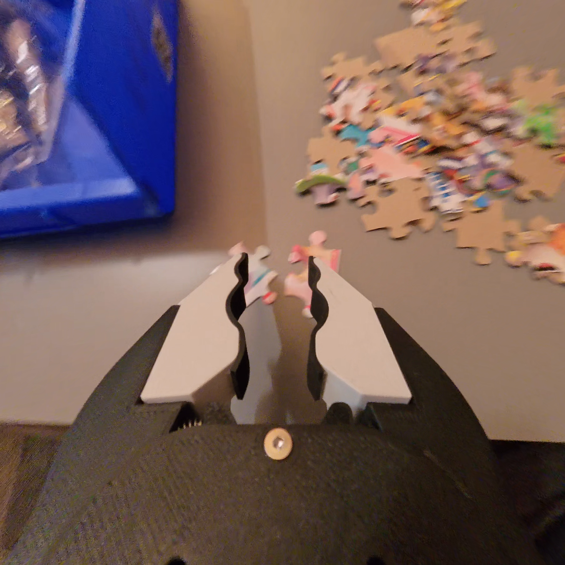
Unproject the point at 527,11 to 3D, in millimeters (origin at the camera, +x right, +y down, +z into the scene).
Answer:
(213, -235, 206)

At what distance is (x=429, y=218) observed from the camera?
0.174m

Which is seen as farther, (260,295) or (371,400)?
(260,295)

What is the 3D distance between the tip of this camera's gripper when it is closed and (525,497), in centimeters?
27.6

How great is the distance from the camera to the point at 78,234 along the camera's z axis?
0.192 meters

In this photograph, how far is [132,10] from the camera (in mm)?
143

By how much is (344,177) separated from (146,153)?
137mm

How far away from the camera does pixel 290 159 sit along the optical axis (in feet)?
0.635

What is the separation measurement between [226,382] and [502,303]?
188mm

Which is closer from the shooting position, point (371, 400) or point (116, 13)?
point (371, 400)

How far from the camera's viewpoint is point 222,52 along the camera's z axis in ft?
0.729

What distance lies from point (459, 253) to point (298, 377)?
0.143 meters

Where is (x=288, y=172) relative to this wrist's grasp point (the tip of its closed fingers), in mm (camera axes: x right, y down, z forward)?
(5, -74, 39)

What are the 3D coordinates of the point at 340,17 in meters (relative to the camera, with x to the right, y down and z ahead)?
(0.054, -0.246, 0.220)

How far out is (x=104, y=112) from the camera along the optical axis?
10.9cm

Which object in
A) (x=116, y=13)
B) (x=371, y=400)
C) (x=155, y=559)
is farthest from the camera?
(x=116, y=13)

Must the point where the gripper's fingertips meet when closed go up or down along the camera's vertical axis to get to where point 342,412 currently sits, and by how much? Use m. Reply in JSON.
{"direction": "down", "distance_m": 0.047}

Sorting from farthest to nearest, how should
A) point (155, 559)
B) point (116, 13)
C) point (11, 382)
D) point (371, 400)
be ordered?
point (11, 382) > point (116, 13) > point (371, 400) > point (155, 559)

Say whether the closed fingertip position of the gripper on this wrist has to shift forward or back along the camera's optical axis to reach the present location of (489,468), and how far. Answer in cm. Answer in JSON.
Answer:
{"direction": "back", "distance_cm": 10.3}

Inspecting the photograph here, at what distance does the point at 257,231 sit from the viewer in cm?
18.3

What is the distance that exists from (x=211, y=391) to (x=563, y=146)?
28.9 cm

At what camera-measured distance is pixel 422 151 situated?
18.1cm

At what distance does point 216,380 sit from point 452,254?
0.588 feet

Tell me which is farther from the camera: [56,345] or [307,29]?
[307,29]

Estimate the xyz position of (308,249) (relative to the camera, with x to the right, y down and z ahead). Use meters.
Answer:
(0.019, -0.025, 0.177)

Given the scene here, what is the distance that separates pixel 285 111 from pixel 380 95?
0.260ft

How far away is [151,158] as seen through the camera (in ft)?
0.510
